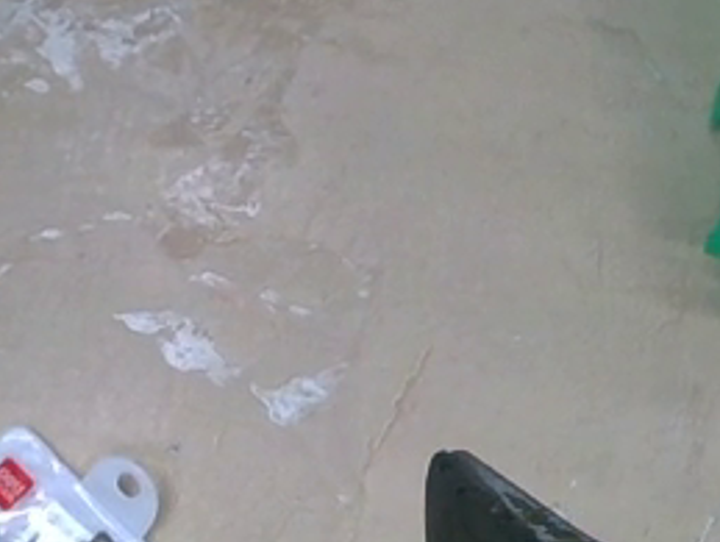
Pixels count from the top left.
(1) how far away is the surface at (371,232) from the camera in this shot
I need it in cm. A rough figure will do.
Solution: Roughly 35 centimetres.
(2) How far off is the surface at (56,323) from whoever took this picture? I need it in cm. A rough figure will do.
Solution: About 34 centimetres.
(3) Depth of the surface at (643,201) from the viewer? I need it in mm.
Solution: 360 millimetres from the camera.
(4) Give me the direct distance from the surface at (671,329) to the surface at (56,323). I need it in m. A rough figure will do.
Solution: Estimated: 0.19 metres.
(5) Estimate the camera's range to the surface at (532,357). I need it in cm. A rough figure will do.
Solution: It's roughly 35 centimetres from the lens.
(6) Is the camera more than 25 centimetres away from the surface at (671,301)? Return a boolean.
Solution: true
